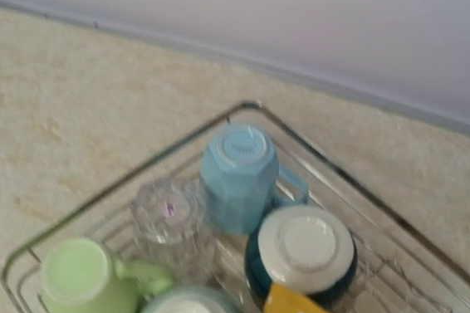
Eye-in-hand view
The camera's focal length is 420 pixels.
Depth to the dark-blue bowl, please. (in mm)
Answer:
The depth is 376 mm.
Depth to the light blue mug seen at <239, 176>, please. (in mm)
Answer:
The depth is 371 mm.
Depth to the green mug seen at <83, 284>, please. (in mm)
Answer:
The depth is 299 mm.
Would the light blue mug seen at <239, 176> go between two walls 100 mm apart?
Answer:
Yes
